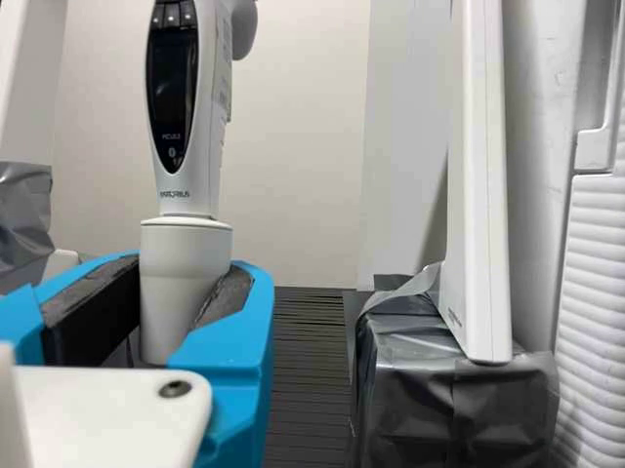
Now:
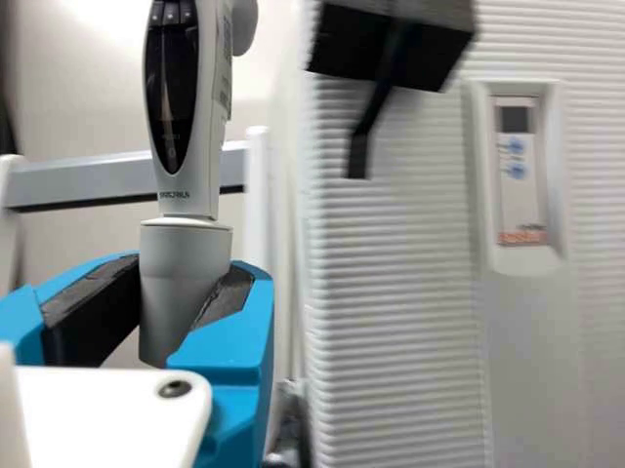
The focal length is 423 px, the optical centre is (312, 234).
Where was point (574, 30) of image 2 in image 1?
out of view
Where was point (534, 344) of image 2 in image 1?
out of view
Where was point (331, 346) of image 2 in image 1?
out of view
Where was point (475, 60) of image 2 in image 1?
out of view
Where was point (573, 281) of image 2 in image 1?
out of view
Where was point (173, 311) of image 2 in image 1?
moved
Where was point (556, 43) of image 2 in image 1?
out of view
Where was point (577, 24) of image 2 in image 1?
out of view
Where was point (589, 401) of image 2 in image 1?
out of view
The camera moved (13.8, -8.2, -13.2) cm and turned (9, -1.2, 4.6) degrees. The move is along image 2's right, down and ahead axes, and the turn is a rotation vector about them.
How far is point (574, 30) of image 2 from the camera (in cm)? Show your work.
In image 1: out of view, so can't triangulate
Depth by eye ≈ 32.6 cm
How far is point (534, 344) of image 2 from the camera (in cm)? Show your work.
In image 1: out of view, so can't triangulate
Depth by eye ≈ 31.0 cm
